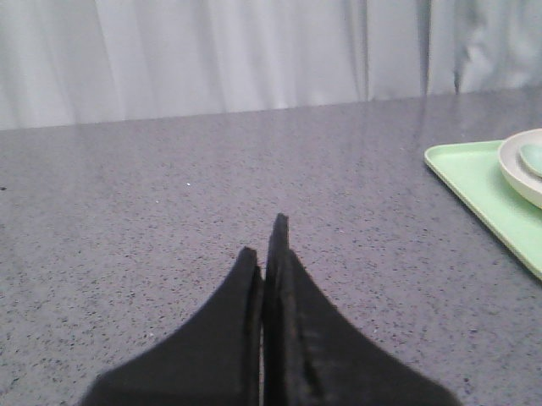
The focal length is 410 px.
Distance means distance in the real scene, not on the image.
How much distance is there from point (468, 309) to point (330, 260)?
10.7 cm

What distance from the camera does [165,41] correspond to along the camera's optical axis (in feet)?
2.236

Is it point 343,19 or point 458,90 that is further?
point 458,90

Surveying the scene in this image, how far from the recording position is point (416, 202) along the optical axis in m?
0.422

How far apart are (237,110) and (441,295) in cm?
52.8

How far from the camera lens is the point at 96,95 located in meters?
0.716

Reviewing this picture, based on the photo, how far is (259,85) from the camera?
0.729 m

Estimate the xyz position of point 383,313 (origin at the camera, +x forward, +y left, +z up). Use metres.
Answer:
(0.291, -0.078, -0.090)

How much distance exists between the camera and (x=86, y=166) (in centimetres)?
56.9

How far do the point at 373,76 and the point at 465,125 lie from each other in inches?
7.55

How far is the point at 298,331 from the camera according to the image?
0.240 feet

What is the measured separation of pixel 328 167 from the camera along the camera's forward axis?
51.3cm

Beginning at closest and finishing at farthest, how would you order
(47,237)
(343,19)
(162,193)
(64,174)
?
(47,237) → (162,193) → (64,174) → (343,19)

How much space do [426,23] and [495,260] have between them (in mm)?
500

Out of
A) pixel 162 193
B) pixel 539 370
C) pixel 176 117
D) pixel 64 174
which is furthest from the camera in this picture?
pixel 176 117

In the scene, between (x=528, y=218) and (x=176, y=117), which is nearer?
(x=528, y=218)

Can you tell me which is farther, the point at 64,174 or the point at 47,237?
the point at 64,174

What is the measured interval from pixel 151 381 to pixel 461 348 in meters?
0.257

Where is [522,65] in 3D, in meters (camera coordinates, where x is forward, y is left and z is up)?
(0.746, -0.446, 0.212)

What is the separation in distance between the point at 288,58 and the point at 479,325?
544 millimetres

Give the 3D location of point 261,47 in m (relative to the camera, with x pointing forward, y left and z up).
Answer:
(0.700, 0.018, 0.230)

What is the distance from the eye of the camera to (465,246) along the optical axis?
13.88 inches

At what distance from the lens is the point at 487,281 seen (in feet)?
1.027
